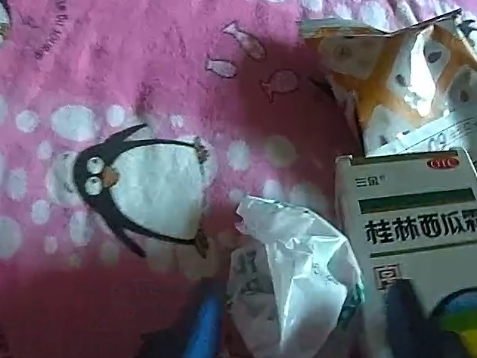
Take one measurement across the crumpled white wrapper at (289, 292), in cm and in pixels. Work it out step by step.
Real size ≈ 3.9 cm
Endpoints: (226, 285), (360, 301)
Size in the image = √((360 − 226)² + (301 − 285)²) = 135 px
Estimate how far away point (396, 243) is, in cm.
13.8
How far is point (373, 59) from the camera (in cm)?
18.8
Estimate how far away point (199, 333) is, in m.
0.095
